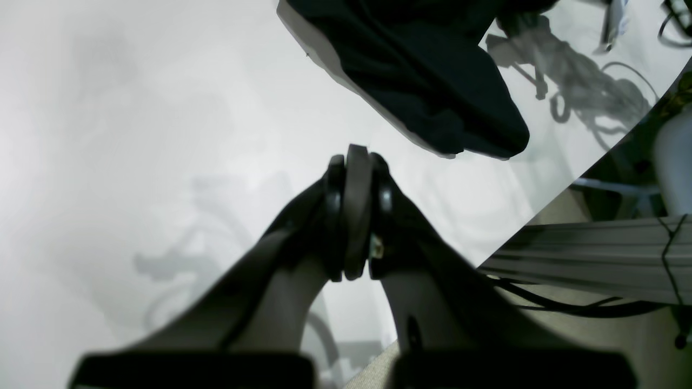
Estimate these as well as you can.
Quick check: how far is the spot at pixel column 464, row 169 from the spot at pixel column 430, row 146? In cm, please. I'd say 5 cm.
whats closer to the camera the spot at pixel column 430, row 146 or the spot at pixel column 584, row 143 The closer one is the spot at pixel column 430, row 146.
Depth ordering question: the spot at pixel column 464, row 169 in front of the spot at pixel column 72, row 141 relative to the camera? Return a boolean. false
